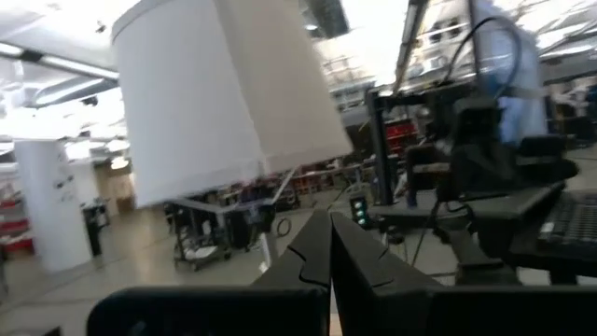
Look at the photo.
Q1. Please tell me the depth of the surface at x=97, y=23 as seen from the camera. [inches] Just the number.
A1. 108.6

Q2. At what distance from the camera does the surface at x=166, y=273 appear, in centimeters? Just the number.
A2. 372.0

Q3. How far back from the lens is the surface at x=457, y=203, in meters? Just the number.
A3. 0.708

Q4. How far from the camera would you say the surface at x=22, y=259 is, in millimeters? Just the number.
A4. 5220

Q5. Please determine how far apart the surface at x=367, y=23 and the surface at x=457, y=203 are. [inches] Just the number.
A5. 148.0

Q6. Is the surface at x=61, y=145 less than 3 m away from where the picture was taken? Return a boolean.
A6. False

